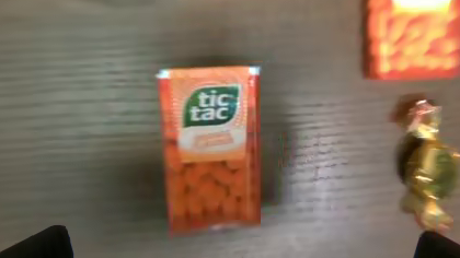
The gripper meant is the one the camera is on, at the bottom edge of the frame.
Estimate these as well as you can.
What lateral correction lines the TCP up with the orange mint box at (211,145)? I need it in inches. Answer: It's 0.5in to the left.
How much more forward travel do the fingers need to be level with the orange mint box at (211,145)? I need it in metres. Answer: About 0.046m.
